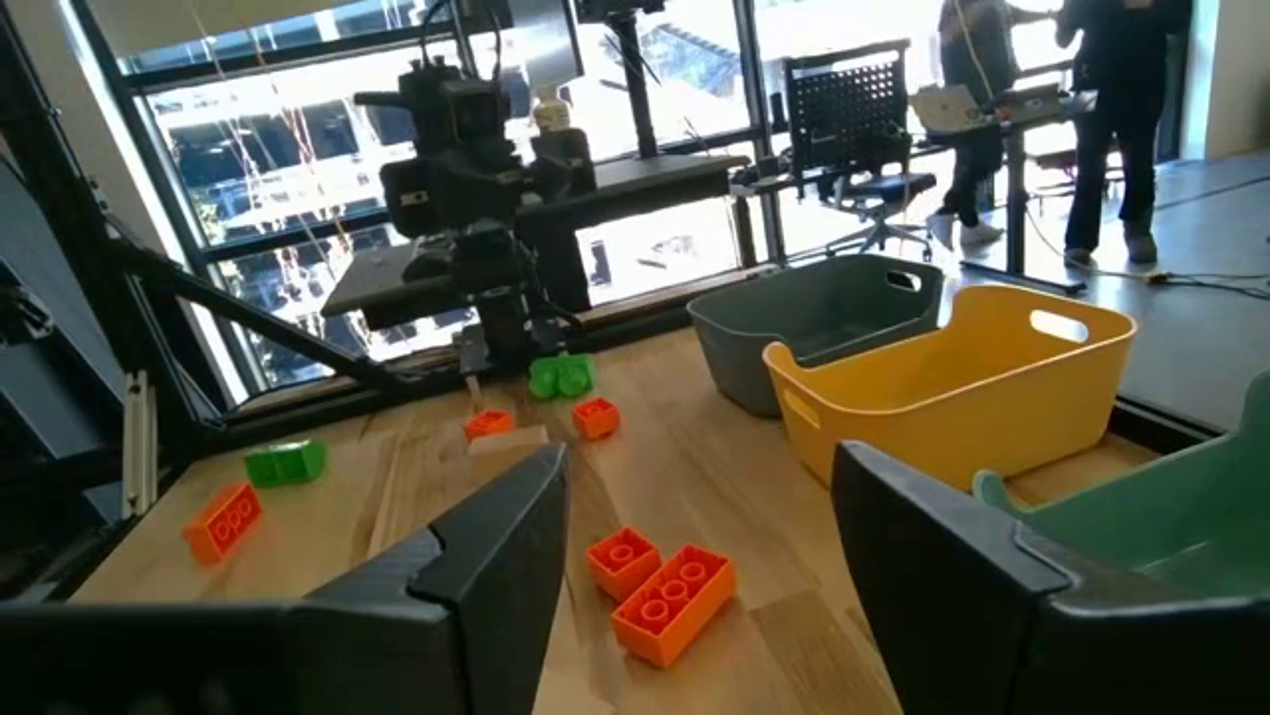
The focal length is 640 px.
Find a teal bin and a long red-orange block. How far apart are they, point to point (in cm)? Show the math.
Teal bin: pixel (1171, 523), depth: about 30.5 cm
Long red-orange block: pixel (685, 592), depth: about 32.6 cm
Difference in the image plane: about 23.6 cm
Depth difference = 32.6 - 30.5 = 2.1 cm
Straight-line distance = sqrt(difference in the image plane^2 + depth difference^2) = sqrt(23.6^2 + 2.1^2) = 23.7 cm
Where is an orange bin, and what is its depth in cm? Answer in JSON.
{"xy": [985, 396], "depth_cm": 34.7}
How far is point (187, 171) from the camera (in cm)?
294.4
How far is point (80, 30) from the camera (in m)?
2.558
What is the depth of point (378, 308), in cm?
104.5
